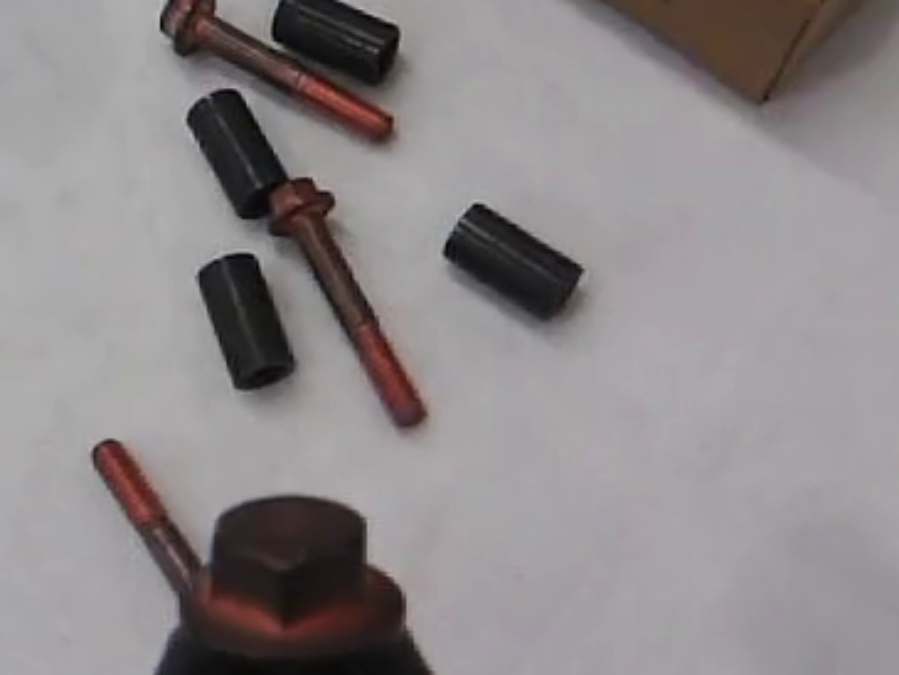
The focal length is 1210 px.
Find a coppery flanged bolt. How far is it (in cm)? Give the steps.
Location: (193, 23)
Edge pixels: (168, 5), (347, 127)
Size in pixels = √((347 - 168)² + (127 - 5)²) = 217 px
Physical size ≈ 6.2 cm
Depth = focal length × physical size / size in pixels = 1210 × 6.2 / 217 = 34.6 cm
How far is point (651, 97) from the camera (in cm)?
34.3
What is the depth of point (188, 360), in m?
0.33
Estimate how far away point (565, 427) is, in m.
0.32
